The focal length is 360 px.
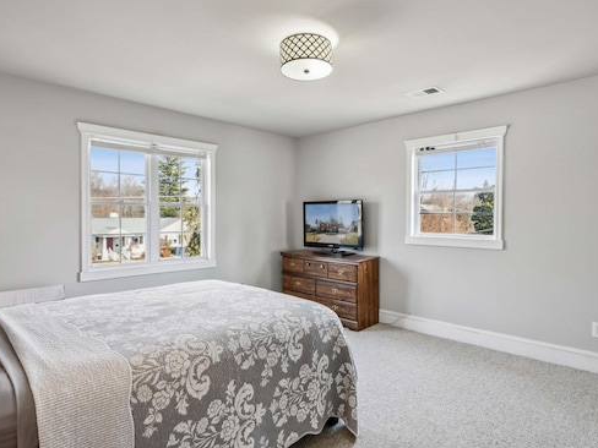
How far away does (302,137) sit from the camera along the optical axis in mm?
5382

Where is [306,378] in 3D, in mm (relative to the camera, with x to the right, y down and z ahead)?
(49, 867, 2036)

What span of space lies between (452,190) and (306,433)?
9.57ft

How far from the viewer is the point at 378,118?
14.2ft

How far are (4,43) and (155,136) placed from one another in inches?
59.0

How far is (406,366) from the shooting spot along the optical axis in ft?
10.3

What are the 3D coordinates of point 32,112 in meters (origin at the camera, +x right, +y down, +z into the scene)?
(-2.28, -0.97, 3.25)

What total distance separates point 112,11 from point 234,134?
259cm

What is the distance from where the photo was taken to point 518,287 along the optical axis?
3.33 m

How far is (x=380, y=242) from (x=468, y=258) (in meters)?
1.09

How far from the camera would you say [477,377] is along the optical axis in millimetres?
2888

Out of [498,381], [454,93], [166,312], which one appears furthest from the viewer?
[454,93]

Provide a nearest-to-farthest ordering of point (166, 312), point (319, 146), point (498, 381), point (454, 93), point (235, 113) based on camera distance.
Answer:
point (166, 312) < point (498, 381) < point (454, 93) < point (235, 113) < point (319, 146)

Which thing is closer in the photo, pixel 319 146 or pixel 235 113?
pixel 235 113

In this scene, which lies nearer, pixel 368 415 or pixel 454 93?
pixel 368 415

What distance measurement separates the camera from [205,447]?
5.32ft

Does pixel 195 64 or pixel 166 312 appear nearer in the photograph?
pixel 166 312

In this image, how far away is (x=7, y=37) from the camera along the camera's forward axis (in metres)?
2.49

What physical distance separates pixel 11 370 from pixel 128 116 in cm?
301

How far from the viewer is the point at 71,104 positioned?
136 inches

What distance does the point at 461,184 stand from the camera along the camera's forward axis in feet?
12.5

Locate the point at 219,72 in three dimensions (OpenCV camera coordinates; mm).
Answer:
(-642, -1244, 3009)

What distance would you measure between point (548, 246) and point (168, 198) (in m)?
3.91
